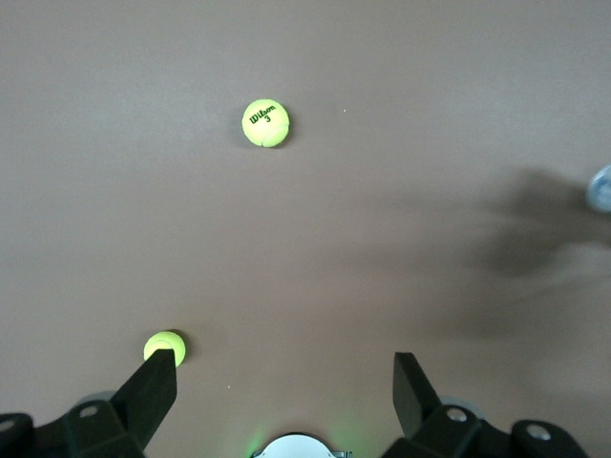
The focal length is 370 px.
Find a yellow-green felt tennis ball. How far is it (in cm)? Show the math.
Location: (265, 116)
Edges: (265, 99), (265, 146)
Size in the image = 146 - 99 = 47 px
Actual size ~ 6.6 cm
Depth = focal length * actual size / size in the image = 370 * 6.6 / 47 = 52.0 cm
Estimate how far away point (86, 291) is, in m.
0.646
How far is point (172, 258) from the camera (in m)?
0.633
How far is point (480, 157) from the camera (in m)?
0.594
